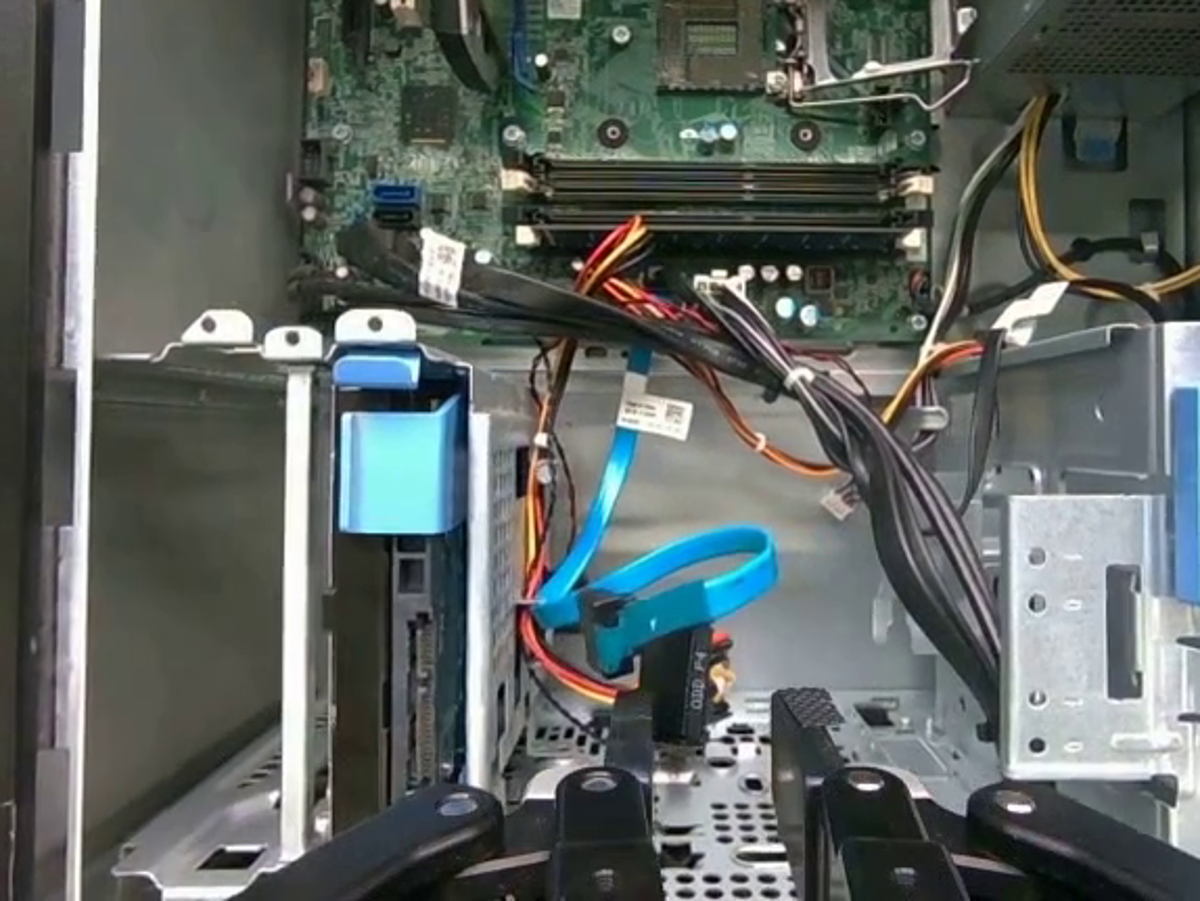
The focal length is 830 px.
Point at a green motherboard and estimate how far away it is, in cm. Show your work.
Pixel: (630, 107)
Edge pixels: (308, 121), (929, 121)
Size in pixels = 929 − 308 = 621 px
Real size ≈ 24.0 cm
Depth = focal length × real size ÷ size in pixels = 830 × 24.0 ÷ 621 = 32.1 cm
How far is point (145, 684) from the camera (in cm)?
21.8
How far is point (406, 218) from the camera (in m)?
0.308
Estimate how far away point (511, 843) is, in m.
0.103
